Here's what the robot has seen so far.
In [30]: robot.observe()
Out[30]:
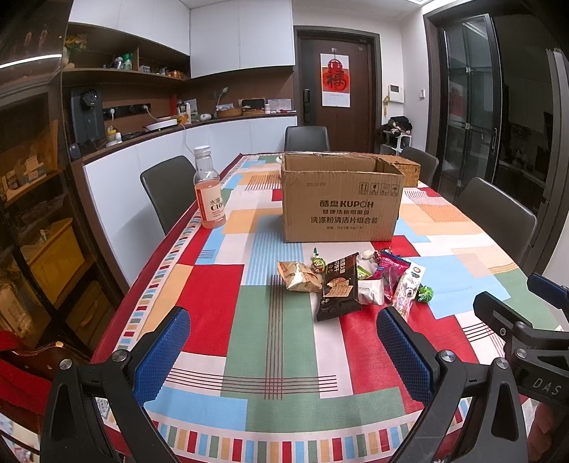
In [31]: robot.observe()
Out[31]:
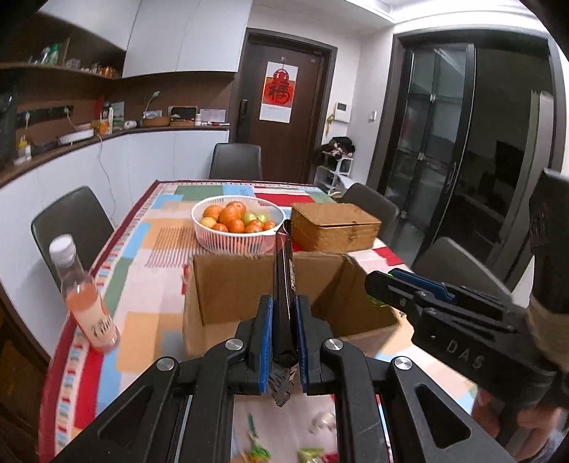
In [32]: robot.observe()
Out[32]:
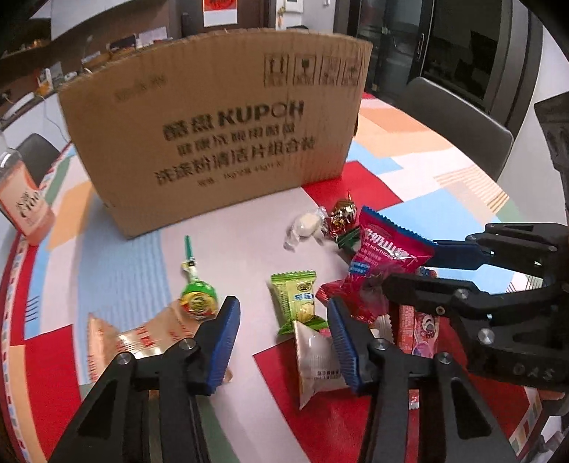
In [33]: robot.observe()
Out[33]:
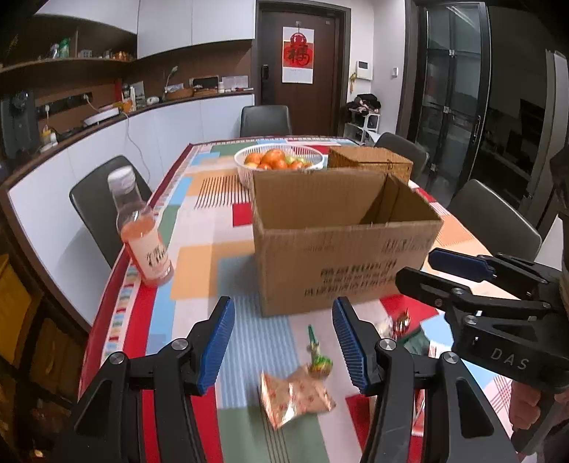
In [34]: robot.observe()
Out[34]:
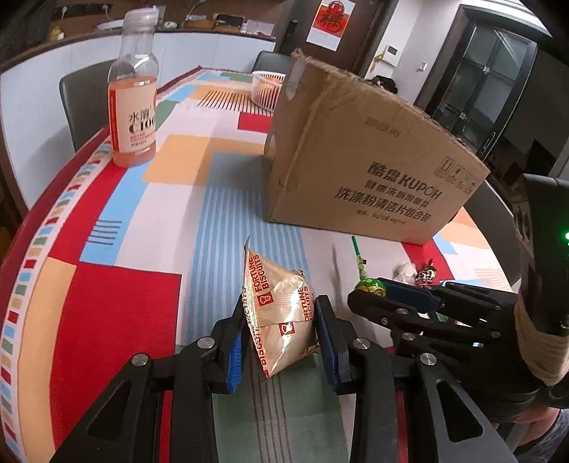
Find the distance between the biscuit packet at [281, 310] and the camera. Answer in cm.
9.3 cm.
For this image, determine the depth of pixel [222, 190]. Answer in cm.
23.9 cm.
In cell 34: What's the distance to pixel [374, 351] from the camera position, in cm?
7.1 cm.
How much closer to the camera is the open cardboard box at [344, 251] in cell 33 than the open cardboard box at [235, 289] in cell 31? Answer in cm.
8.5 cm.
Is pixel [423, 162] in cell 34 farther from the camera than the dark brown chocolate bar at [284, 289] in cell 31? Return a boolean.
True
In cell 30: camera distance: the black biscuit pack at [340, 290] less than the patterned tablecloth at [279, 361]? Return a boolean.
False
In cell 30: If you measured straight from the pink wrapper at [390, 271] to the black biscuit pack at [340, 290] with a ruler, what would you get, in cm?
9.8 cm.
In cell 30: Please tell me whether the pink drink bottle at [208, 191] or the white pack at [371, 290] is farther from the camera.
The pink drink bottle.
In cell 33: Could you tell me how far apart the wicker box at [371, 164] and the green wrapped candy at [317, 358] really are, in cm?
51.6 cm.
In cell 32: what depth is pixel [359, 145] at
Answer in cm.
30.2 cm.
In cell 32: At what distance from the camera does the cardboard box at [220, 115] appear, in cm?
13.5 cm.
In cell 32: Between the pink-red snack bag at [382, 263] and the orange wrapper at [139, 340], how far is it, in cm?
14.5 cm.
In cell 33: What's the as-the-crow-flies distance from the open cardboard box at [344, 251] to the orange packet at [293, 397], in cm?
15.9 cm.
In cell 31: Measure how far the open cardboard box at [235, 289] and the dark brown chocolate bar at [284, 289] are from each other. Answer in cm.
20.6 cm.
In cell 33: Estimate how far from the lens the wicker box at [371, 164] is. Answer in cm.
57.2 cm.
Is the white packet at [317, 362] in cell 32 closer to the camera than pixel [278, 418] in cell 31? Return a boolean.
True
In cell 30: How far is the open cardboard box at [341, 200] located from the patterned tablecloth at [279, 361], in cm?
29.0 cm.
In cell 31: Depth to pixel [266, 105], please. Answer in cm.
212.1 cm.
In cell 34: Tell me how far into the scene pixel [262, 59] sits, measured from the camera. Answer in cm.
127.9 cm.
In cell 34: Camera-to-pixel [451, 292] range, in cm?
13.0 cm.
